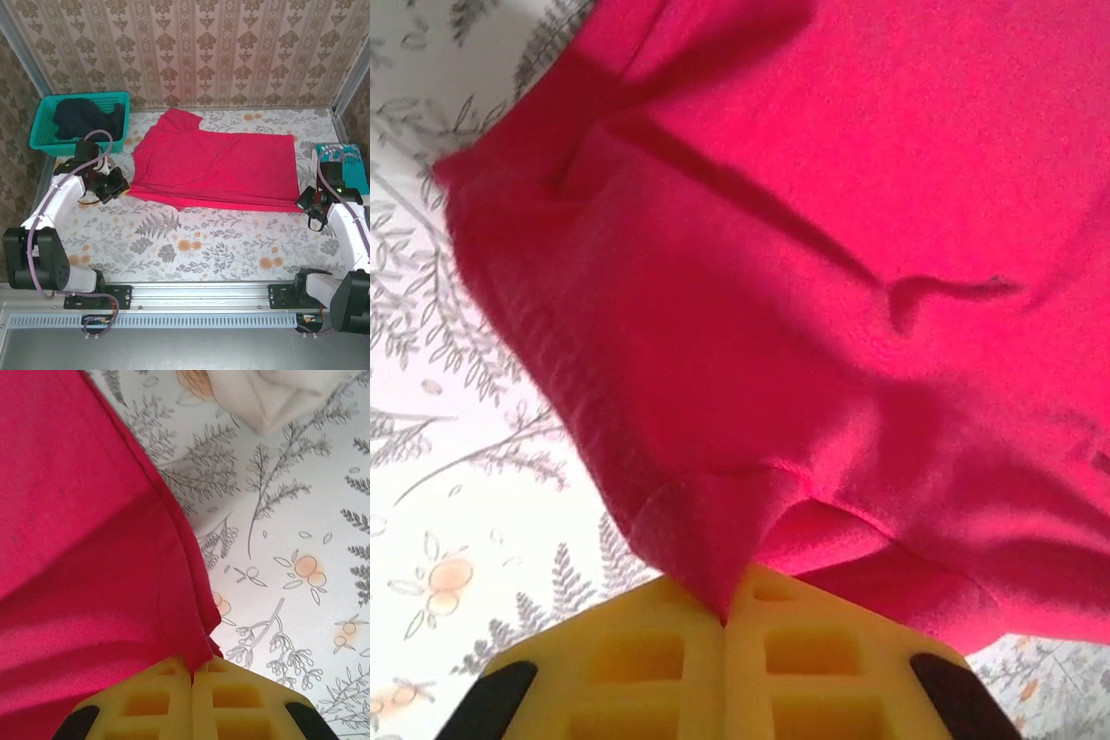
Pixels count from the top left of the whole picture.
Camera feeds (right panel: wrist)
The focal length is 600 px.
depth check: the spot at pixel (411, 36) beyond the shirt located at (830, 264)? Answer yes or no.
No

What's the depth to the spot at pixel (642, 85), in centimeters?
About 17.4 cm from the camera.

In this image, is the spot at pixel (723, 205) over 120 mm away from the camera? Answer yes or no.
Yes

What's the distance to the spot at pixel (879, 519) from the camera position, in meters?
It's 0.294 m away.

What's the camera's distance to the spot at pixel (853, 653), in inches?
It's 2.7 in away.

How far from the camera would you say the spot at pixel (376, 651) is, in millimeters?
The camera is 177 mm from the spot at pixel (376, 651).

